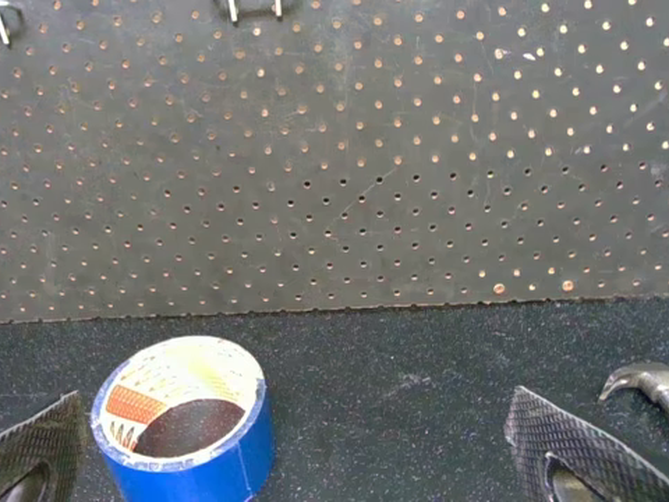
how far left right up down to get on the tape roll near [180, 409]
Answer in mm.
82 mm left and 163 mm down should do it.
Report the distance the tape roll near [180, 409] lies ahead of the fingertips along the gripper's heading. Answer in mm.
That'd be 147 mm.
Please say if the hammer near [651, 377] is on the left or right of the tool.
Right, as far as I can tell.
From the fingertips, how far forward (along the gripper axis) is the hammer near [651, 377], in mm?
136 mm ahead.
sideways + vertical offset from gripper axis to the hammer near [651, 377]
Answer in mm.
In the tool frame, pointing the fingers straight at the hammer near [651, 377] calls for a shift of 210 mm right and 120 mm down.
